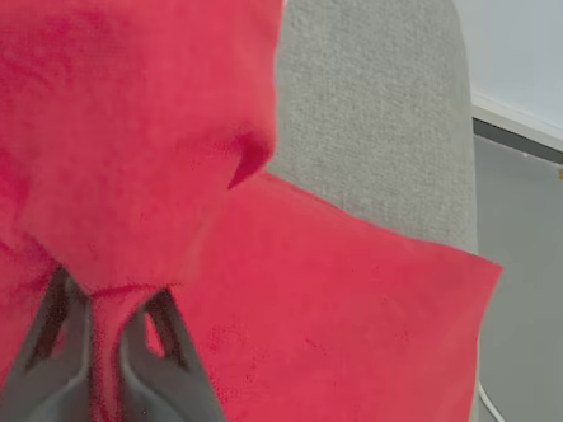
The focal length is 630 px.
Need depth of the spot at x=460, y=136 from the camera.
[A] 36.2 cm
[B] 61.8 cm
[A] 36.2 cm
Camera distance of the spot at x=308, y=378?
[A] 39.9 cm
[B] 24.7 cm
[B] 24.7 cm
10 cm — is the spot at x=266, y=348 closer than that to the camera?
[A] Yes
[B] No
[B] No
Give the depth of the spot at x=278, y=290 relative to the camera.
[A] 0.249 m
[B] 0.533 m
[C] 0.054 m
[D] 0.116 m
[A] 0.249 m
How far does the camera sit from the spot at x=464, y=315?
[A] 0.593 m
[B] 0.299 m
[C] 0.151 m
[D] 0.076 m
[B] 0.299 m
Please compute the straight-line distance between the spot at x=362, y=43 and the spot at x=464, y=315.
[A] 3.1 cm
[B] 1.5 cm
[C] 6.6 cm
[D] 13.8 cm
[D] 13.8 cm
